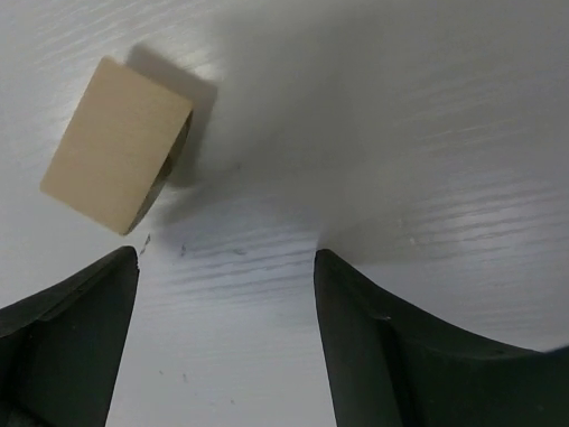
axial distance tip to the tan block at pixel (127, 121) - 14 mm
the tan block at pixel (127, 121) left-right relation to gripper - left
